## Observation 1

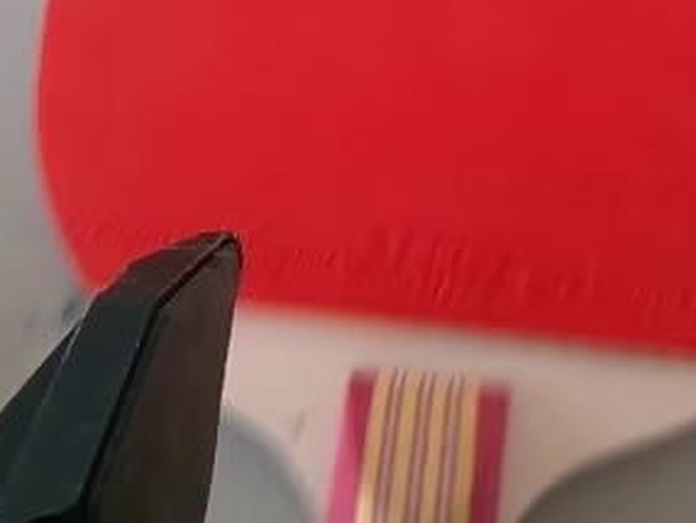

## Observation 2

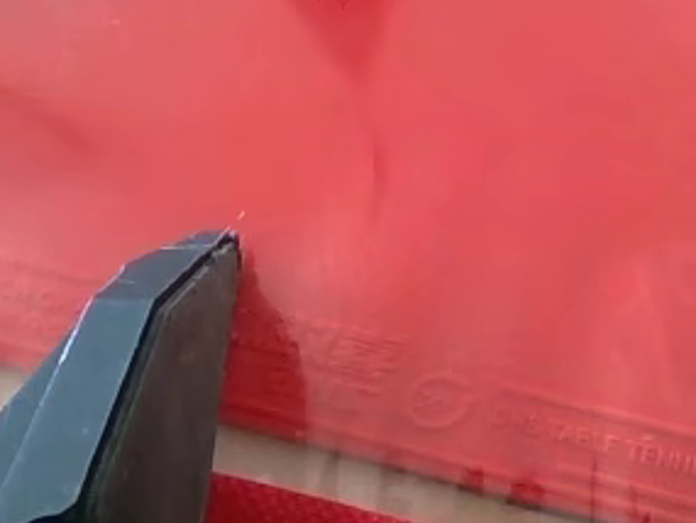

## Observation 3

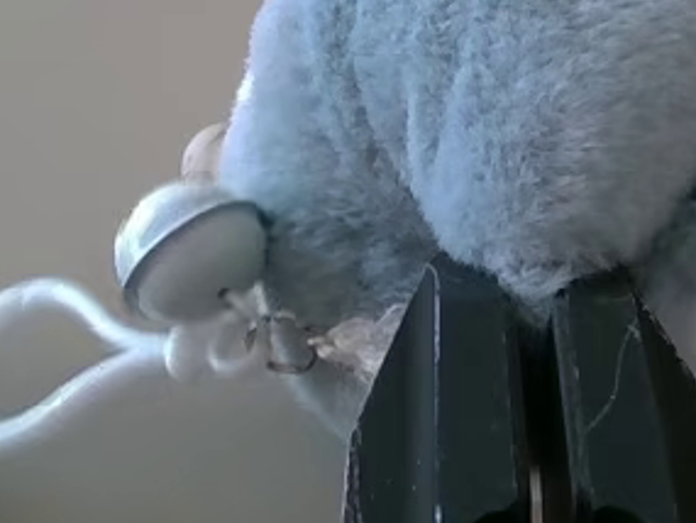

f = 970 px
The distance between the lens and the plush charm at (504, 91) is ten centimetres.
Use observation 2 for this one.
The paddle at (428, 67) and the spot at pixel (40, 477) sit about nine centimetres from each other.
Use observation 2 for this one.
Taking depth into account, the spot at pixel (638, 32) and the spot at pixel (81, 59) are nine centimetres apart.
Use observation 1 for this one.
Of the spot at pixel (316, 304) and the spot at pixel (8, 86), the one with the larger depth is the spot at pixel (8, 86).
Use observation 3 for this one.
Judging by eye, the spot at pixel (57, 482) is fifteen centimetres from the camera.
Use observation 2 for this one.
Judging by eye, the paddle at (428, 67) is fifteen centimetres from the camera.
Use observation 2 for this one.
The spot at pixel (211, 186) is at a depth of fifteen centimetres.
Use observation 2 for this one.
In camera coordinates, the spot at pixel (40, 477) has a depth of eight centimetres.
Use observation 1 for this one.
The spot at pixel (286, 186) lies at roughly fifteen centimetres from the camera.
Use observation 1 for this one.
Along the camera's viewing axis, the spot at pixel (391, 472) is fourteen centimetres out.
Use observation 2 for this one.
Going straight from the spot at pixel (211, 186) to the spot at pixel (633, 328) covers seven centimetres.
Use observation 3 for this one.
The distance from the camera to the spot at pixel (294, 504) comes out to fifteen centimetres.
